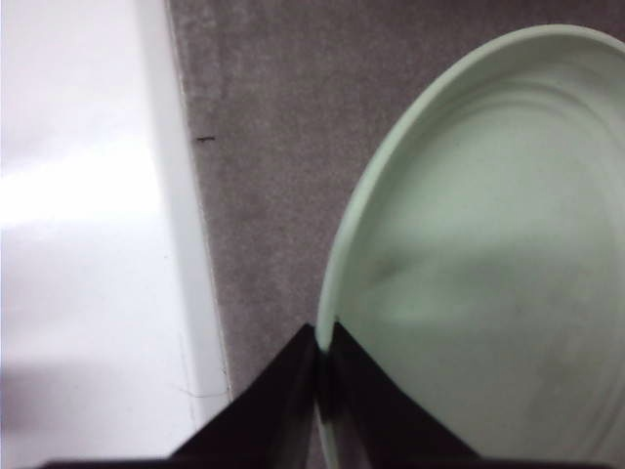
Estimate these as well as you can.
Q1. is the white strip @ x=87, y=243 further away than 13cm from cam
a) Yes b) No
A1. a

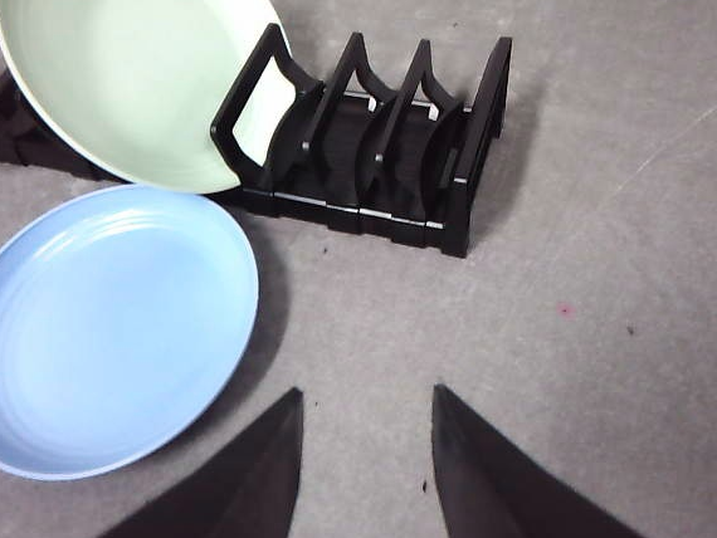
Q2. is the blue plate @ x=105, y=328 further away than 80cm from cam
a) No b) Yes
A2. a

